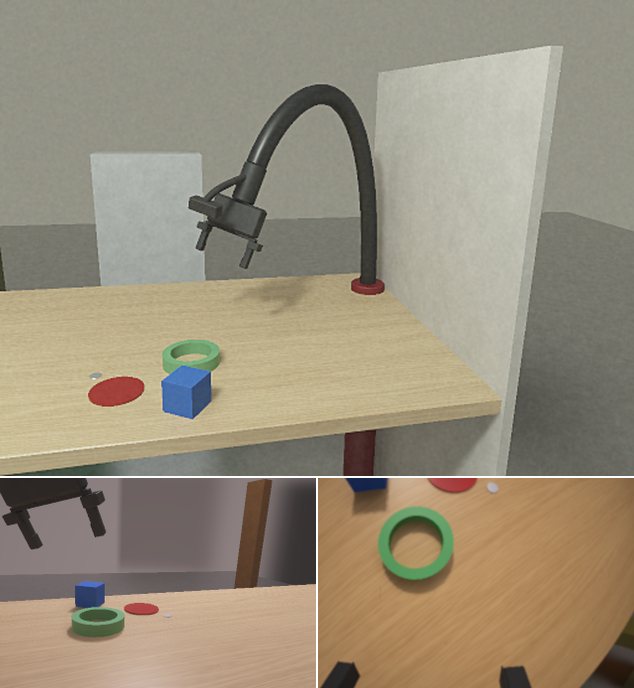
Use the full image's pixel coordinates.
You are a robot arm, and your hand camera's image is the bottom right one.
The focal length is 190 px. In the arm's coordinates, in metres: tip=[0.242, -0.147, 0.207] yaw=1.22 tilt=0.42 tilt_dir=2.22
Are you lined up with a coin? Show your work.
Coin: at (492, 487)
Spot straight below the gripper: (419, 621)
Error right in the picture ≈ 0.124 m
Error up in the picture ≈ 0.223 m
Picture right, in the arm's axes = (cos(yaw), sin(yaw)) = (cos(1.22), sin(1.22)) = (0.344, 0.939)
Picture up, in the arm's axes = (-sin(yaw), cos(yaw)) = (-0.939, 0.344)
Move = error right × picture right + error up × picture up = 0.124 × (0.344, 0.939) + 0.223 × (-0.939, 0.344) = (-0.167, 0.193) m
Target = tip + move = (0.242, -0.147) + (-0.167, 0.193) = (0.075, 0.046) m
Distance to move = √((-0.167)² + 0.193²) = 0.255 m
Lined up (within 0.02 m)? 0.255 ≥ 0.02, so no
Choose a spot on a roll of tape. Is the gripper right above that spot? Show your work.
Roll of tape: at (409, 518)
Spot straight below the gripper: (419, 621)
Error right in the picture ≈ -0.013 m
Error up in the picture ≈ 0.151 m
Picture right, in the arm's axes = (cos(yaw), sin(yaw)) = (cos(1.22), sin(1.22)) = (0.344, 0.939)
Picture up, in the arm's axes = (-sin(yaw), cos(yaw)) = (-0.939, 0.344)
Move = error right × picture right + error up × picture up = -0.013 × (0.344, 0.939) + 0.151 × (-0.939, 0.344) = (-0.146, 0.040) m
Target = tip + move = (0.242, -0.147) + (-0.146, 0.040) = (0.096, -0.107) m
Distance to move = √((-0.146)² + 0.040²) = 0.151 m
Lined up (within 0.02 m)? 0.151 ≥ 0.02, so no
